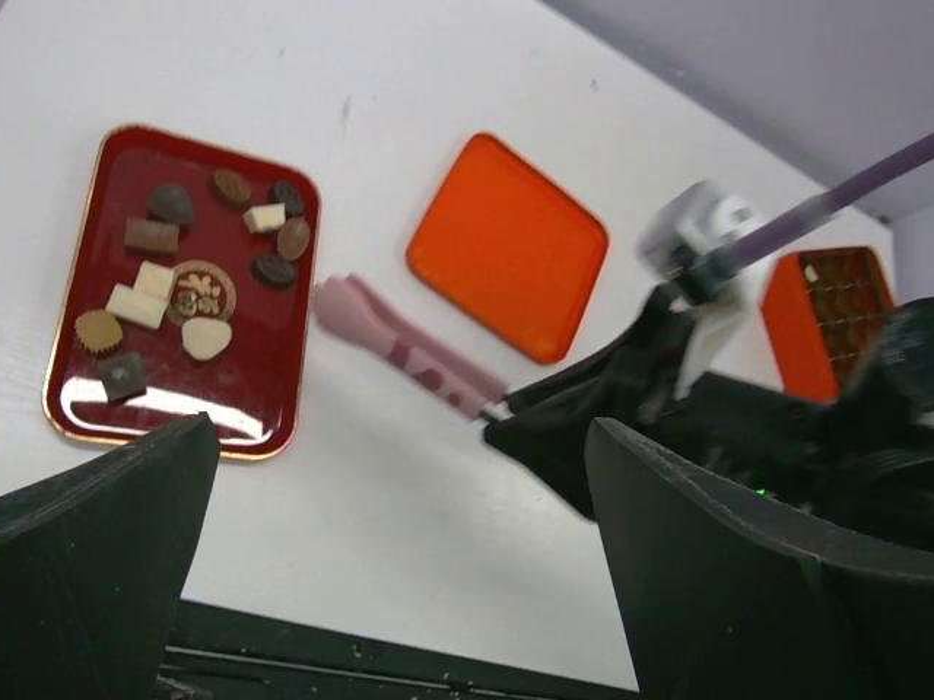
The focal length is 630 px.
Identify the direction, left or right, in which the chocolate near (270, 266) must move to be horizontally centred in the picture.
Right
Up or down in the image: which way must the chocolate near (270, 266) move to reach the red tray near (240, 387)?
Down
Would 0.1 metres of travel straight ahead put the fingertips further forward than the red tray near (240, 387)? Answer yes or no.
No
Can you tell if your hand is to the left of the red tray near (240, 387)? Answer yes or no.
No
